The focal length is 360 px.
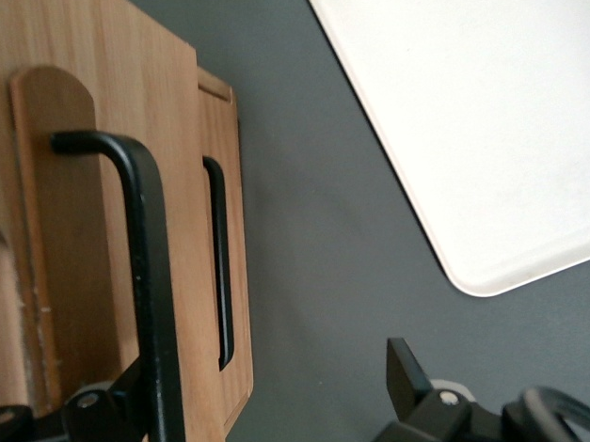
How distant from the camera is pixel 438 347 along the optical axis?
373 millimetres

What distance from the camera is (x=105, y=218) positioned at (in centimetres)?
15.0

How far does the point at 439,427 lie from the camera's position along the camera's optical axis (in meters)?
0.083

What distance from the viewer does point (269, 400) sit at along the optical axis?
1.402 feet

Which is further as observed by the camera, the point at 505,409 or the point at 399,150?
the point at 399,150

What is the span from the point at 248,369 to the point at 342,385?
0.353 ft

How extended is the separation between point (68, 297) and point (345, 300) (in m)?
0.300

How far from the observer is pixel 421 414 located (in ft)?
0.291

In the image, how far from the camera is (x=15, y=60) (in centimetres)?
12.2

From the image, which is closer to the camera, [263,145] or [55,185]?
[55,185]

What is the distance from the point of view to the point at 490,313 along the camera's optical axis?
0.357 m

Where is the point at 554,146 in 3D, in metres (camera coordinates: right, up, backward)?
(0.236, 0.068, -0.323)

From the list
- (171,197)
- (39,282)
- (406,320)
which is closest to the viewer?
(39,282)

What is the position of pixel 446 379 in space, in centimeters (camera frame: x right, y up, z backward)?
(15.9, -16.7, -37.6)

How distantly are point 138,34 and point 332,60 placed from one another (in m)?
0.220

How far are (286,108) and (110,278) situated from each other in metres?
0.275

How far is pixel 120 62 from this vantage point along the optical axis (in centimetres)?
16.9

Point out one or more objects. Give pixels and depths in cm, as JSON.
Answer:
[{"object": "thin black bar handle", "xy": [149, 278], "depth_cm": 11.4}]
